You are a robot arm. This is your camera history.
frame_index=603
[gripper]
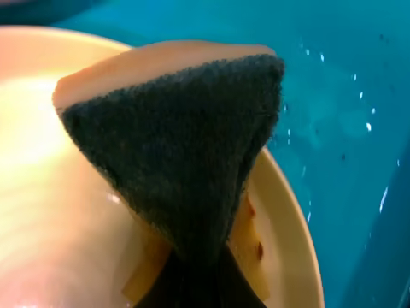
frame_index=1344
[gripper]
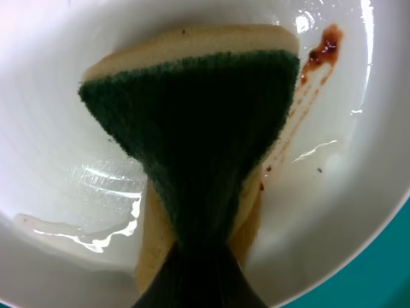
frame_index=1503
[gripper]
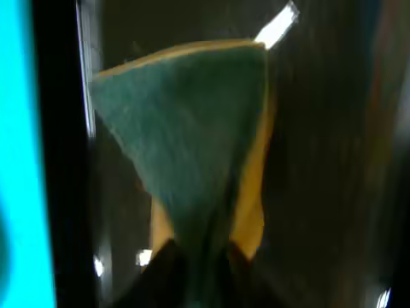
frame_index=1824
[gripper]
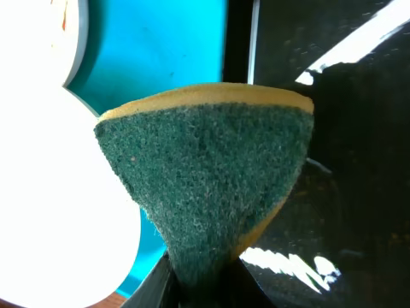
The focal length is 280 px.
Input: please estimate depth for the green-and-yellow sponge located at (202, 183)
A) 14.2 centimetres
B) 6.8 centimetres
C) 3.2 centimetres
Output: B
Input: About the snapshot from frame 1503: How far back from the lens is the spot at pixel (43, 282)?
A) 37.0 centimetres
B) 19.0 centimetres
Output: B
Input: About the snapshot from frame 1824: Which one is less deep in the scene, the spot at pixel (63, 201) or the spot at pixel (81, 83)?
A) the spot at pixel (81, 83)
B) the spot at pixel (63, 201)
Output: B
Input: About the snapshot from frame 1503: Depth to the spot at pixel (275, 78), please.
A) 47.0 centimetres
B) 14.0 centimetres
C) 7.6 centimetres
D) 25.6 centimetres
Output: B
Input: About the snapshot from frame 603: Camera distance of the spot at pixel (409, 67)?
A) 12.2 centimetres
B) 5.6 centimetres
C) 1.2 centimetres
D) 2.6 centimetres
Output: A
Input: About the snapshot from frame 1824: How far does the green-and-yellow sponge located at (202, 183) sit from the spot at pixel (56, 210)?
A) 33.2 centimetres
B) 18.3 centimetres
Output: B
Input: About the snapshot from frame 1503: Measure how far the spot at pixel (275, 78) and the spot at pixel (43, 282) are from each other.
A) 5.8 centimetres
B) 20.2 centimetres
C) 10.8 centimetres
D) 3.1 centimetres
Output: B
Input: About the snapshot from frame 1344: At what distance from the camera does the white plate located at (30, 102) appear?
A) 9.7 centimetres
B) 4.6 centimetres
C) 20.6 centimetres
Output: A
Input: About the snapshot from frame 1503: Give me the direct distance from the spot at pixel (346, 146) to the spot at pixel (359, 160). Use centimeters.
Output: 1.0 centimetres
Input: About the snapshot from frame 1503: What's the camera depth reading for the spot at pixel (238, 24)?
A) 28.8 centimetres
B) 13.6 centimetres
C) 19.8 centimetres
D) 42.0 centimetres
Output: B
